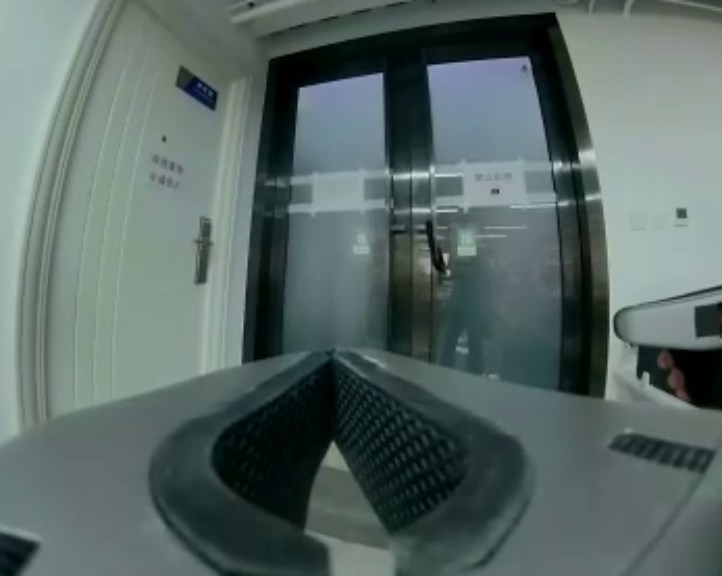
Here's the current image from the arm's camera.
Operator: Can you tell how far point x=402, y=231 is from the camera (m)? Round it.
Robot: That's 1.6 m.
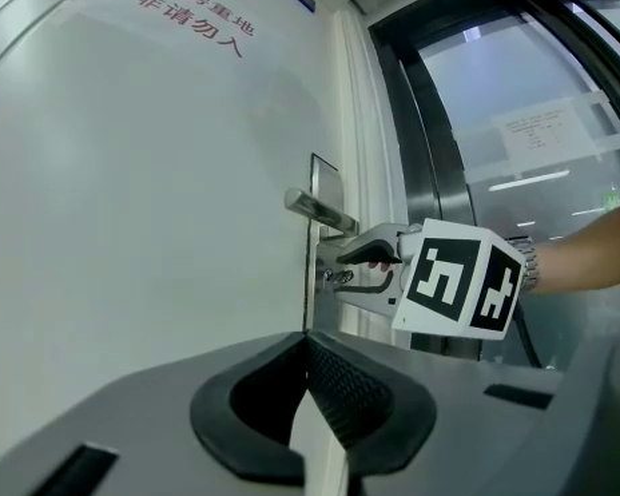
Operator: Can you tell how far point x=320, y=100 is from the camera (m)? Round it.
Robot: That's 0.3 m.
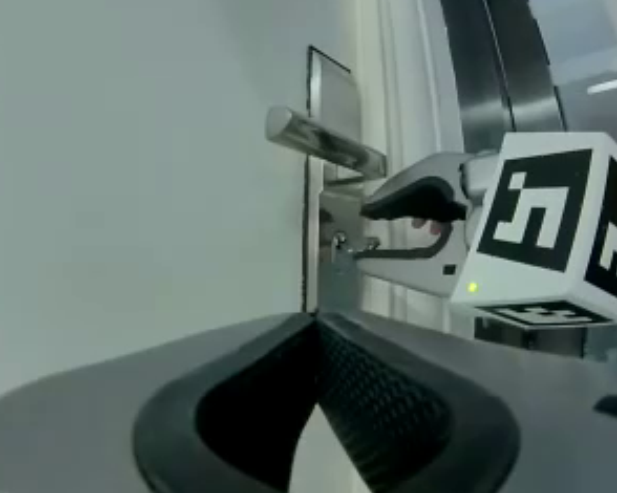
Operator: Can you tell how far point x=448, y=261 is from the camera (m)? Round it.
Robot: That's 0.2 m.
